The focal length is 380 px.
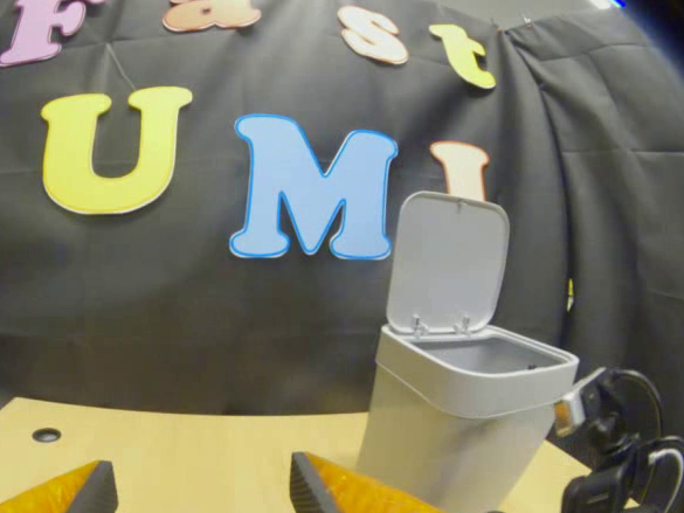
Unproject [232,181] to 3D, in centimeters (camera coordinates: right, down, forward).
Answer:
(-21.4, -17.6, 72.7)

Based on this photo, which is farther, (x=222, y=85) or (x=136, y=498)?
(x=222, y=85)

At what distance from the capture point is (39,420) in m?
0.485

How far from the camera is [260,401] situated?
2.418ft

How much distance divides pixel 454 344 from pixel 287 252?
1.289 ft

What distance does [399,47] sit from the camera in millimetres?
890

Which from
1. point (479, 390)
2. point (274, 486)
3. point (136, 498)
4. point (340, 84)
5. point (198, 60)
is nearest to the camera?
point (479, 390)

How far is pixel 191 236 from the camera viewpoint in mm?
695

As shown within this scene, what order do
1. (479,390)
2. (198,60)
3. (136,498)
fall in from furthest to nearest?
(198,60) > (136,498) > (479,390)

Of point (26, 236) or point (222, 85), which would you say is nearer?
point (26, 236)

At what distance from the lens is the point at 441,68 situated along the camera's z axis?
0.931 m

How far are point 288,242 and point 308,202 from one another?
105 millimetres

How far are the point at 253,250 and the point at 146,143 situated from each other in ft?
1.124

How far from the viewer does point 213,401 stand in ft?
2.307

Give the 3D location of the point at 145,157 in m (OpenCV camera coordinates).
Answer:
(-0.381, -0.245, 0.668)

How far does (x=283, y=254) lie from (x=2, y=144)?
2.324ft

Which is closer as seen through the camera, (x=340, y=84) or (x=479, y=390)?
(x=479, y=390)

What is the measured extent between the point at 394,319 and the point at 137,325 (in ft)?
1.653

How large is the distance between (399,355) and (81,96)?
0.847m

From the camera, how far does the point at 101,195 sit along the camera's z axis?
2.078 feet

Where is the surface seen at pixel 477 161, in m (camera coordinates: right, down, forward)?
(0.385, -0.285, 0.943)

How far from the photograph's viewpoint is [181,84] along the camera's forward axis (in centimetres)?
69.9

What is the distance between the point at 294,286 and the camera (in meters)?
0.762
